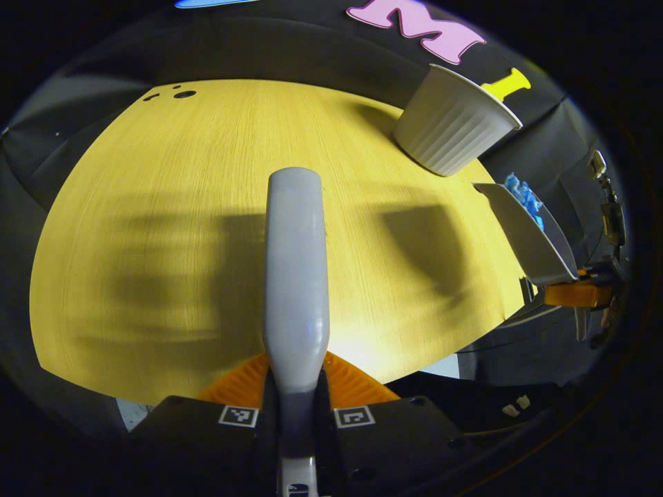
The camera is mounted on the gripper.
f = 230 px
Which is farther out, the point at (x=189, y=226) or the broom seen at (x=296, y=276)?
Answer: The point at (x=189, y=226) lies farther out.
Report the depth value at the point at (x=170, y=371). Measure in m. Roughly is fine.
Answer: Its depth is about 0.13 meters.
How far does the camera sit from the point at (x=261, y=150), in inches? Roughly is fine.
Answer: Its depth is about 10 inches.
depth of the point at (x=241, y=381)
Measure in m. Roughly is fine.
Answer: 0.09 meters from the camera.
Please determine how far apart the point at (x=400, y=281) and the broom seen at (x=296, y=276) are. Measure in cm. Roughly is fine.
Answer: Straight line: 18 centimeters.
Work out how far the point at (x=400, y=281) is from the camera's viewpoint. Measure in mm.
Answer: 256 millimeters from the camera.
